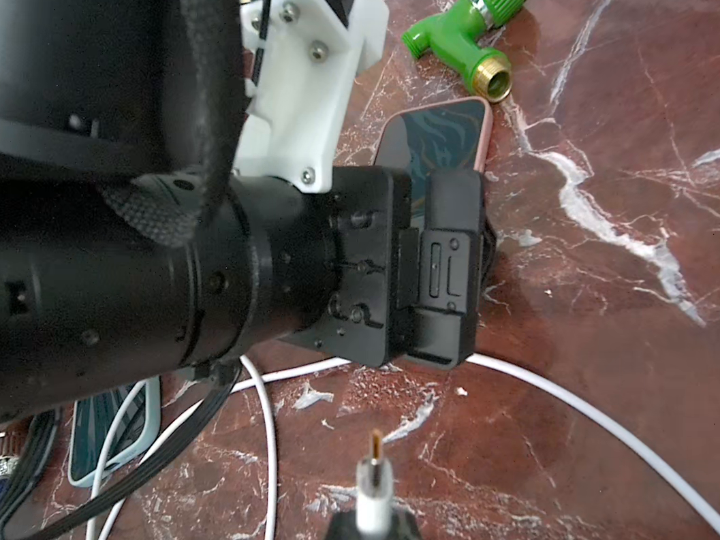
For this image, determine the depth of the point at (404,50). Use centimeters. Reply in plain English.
36.2 cm, roughly.

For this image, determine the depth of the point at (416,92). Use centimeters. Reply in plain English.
33.3 cm, roughly.

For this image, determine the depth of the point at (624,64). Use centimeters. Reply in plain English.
25.2 cm, roughly.

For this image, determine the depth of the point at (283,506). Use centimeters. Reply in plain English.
23.1 cm, roughly.

